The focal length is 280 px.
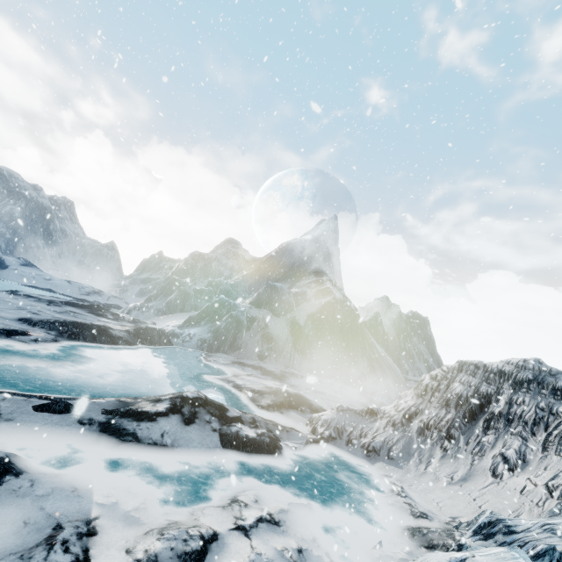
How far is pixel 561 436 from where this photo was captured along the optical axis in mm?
8633

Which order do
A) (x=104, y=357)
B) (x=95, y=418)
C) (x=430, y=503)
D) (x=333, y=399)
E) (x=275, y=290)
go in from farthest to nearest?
(x=275, y=290) → (x=333, y=399) → (x=104, y=357) → (x=430, y=503) → (x=95, y=418)

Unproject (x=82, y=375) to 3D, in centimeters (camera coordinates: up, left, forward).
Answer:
(-389, 820, 1158)

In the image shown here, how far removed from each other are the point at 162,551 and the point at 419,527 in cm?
579

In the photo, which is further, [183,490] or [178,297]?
[178,297]

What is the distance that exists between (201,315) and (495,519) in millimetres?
28736

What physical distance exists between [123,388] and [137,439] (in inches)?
207

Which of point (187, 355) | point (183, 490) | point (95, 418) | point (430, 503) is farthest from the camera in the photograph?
point (187, 355)

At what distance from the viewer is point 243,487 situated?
641cm

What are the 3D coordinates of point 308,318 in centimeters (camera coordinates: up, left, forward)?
(-486, -360, 3656)

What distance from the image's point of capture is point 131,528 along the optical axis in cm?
434

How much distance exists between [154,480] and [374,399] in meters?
23.2

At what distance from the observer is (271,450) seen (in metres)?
8.44

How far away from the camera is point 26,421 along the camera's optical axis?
6.39 meters

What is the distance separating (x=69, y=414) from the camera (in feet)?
23.3

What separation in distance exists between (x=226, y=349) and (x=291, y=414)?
16733 millimetres

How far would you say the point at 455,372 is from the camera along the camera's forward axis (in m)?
12.5

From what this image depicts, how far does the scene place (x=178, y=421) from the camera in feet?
26.0

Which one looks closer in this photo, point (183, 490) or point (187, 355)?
point (183, 490)

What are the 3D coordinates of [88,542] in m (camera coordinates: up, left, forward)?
(-3.55, 2.62, 3.82)

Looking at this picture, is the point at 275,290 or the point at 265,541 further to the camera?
the point at 275,290

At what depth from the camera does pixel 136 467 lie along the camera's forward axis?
20.5 ft

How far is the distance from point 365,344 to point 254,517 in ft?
109
